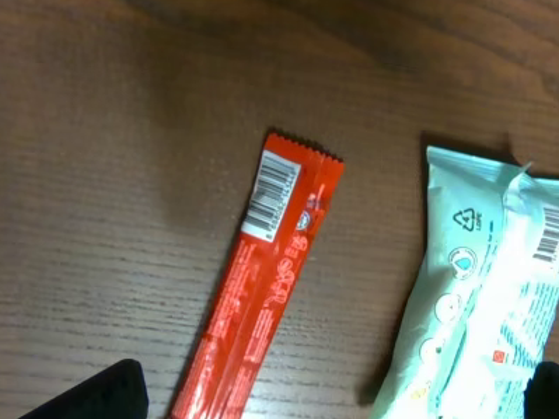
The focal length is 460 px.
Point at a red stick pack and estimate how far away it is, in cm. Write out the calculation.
Location: (261, 303)
Edge pixels: (214, 304), (277, 328)
Apparent size = √((277 - 214)² + (328 - 304)²) = 67 px
Actual size ≈ 2.8 cm
Distance from the camera = focal length · actual size / apparent size = 460 · 2.8 / 67 = 19.2 cm
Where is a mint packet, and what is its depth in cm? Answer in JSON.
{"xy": [484, 310], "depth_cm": 19.1}
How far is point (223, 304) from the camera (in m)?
0.183
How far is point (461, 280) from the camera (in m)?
0.182
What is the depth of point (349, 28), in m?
0.182
